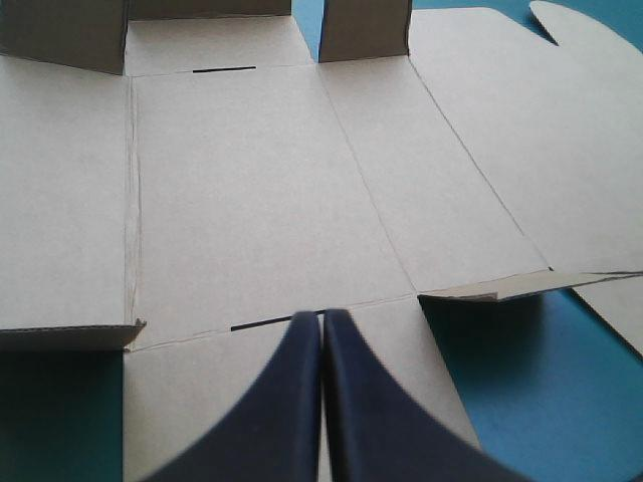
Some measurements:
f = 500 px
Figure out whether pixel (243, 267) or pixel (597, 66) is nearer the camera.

Pixel (243, 267).

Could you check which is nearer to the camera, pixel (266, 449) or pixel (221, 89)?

Pixel (266, 449).

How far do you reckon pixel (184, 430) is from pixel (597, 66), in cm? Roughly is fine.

53 centimeters.

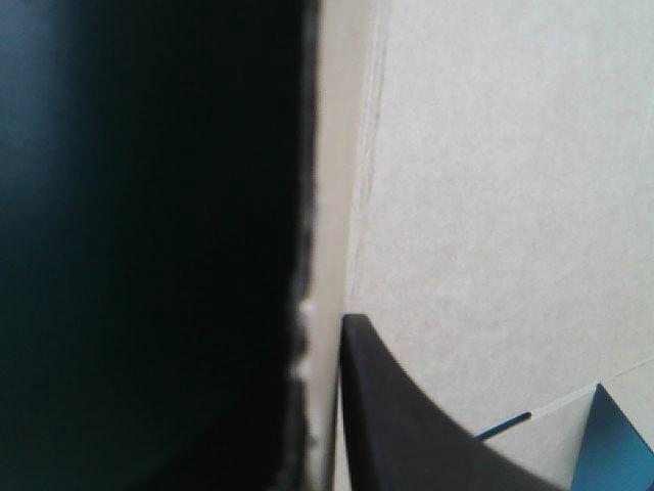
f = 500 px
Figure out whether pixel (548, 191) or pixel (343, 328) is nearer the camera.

Pixel (343, 328).

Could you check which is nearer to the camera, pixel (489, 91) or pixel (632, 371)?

Pixel (489, 91).

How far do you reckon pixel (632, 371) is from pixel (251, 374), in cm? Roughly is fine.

26 centimeters.

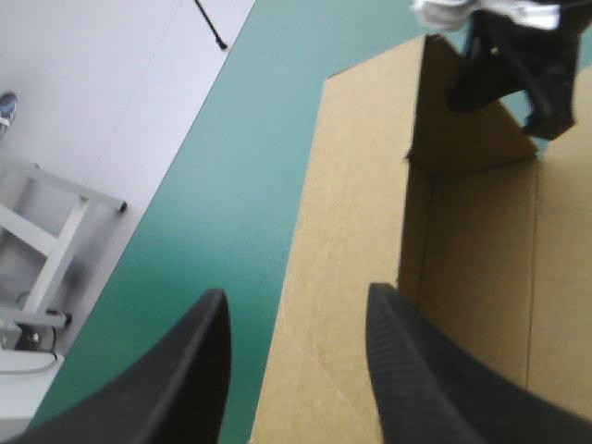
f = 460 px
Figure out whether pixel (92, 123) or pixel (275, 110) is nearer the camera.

Pixel (275, 110).

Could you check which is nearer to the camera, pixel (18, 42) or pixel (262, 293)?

Pixel (262, 293).

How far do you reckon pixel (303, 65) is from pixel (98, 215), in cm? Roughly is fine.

208 centimeters.

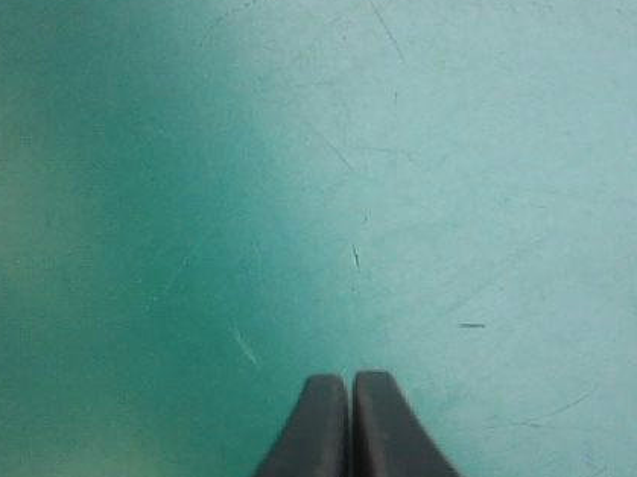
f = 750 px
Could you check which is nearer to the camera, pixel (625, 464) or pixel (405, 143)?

Pixel (625, 464).

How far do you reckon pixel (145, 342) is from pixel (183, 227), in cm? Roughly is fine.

5 centimeters.

